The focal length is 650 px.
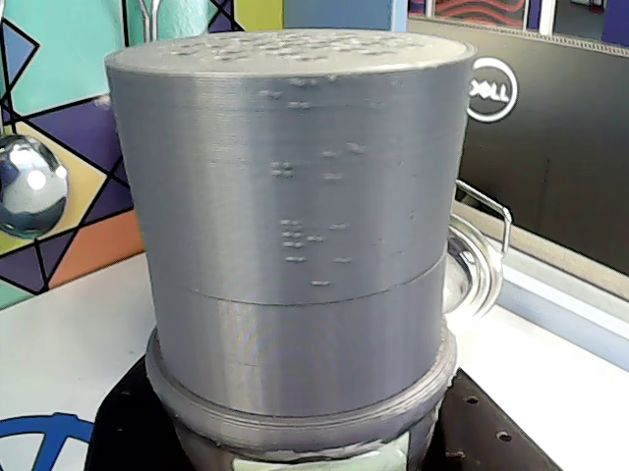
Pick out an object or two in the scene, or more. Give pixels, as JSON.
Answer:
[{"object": "salt", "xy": [294, 245]}]

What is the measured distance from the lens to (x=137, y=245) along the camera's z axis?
0.283 meters
